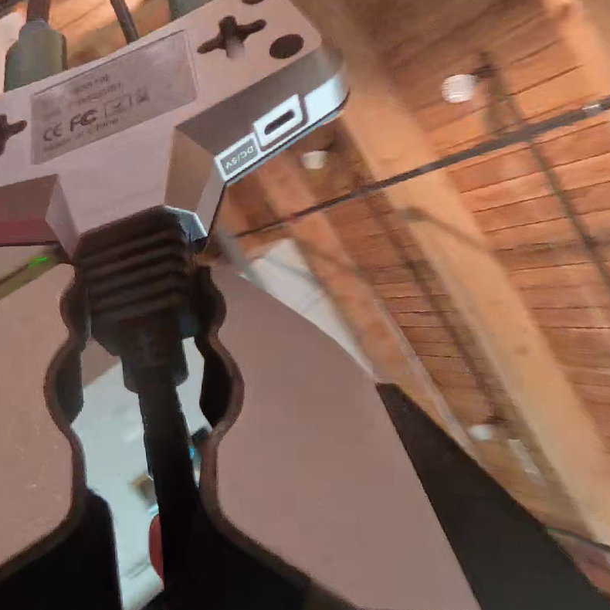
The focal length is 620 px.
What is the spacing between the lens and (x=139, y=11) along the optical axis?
285.9 centimetres

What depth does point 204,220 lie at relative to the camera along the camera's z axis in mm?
135

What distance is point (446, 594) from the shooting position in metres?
0.071

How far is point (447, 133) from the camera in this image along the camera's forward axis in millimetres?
3551

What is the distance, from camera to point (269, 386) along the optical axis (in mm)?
95

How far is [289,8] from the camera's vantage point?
0.146 meters

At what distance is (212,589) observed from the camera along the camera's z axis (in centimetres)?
7.6
